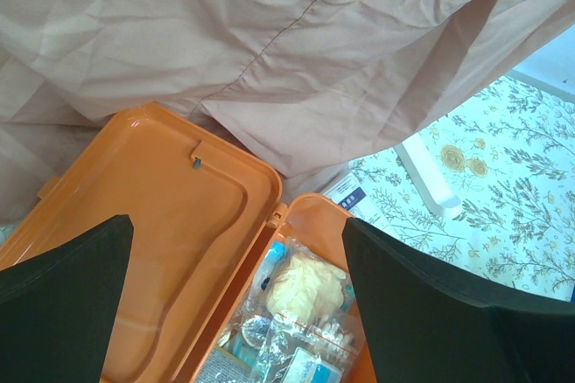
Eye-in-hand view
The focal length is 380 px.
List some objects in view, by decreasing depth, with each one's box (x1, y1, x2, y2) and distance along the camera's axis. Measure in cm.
white plastic stand: [394, 134, 463, 219], 45.9 cm
clear plastic bag: [249, 314, 363, 383], 33.9 cm

